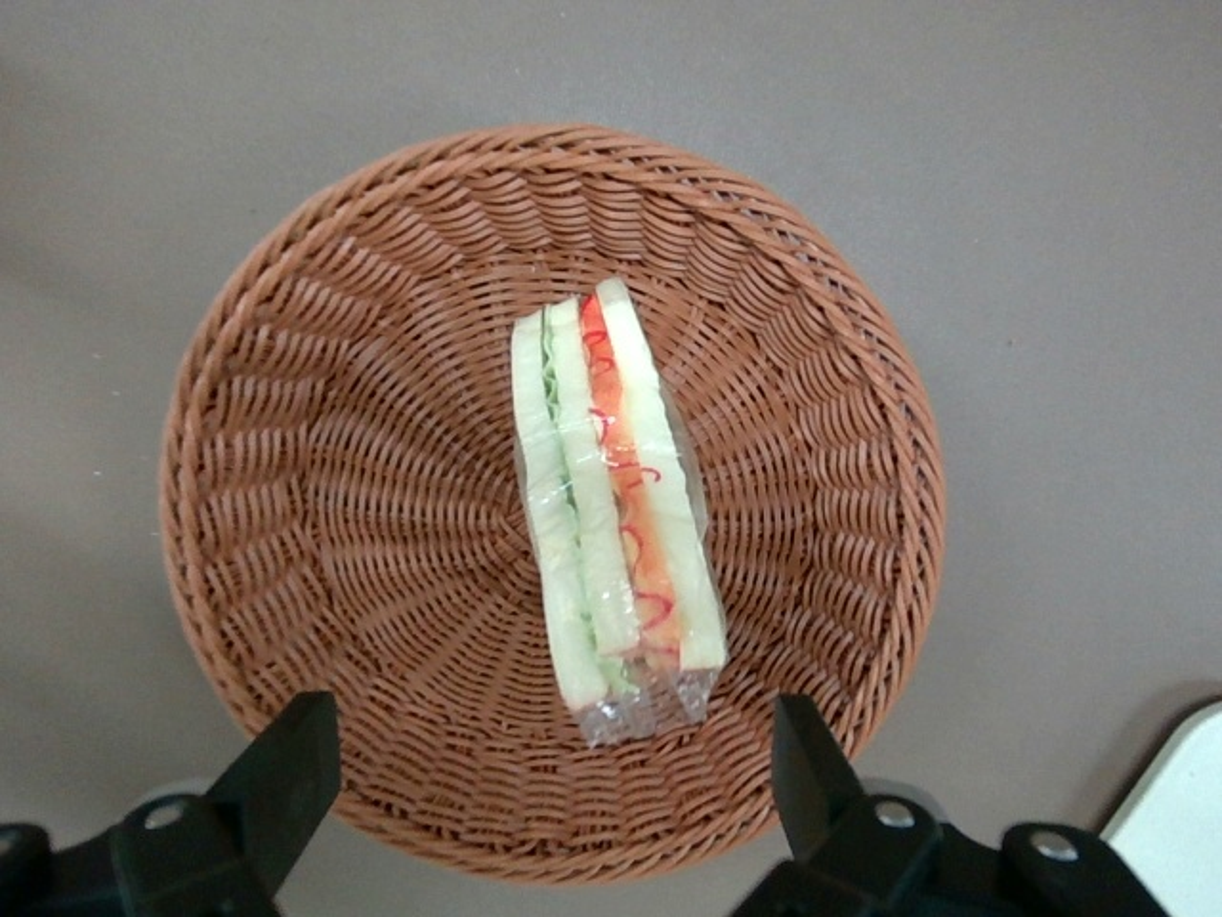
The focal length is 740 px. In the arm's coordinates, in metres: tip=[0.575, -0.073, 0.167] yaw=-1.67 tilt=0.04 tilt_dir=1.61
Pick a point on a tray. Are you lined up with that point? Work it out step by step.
Tray: pixel (1188, 812)
Going straight down, the gripper lands at: (577, 631)
Offset right in the picture ≈ 0.274 m
Offset up in the picture ≈ -0.141 m
Picture right, in the arm's axes = (cos(yaw), sin(yaw)) = (cos(-1.67), sin(-1.67)) = (-0.099, -0.995)
Picture up, in the arm's axes = (-sin(yaw), cos(yaw)) = (0.995, -0.099)
Move = offset right · picture right + offset up · picture up = 0.274 · (-0.099, -0.995) + (-0.141) · (0.995, -0.099) = (-0.167, -0.259) m
Target = tip + move = (0.575, -0.073) + (-0.167, -0.259) = (0.408, -0.332) m
Distance to move = √((-0.167)² + (-0.259)²) = 0.308 m
Lined up (within 0.02 m)? 0.308 ≥ 0.02, so no
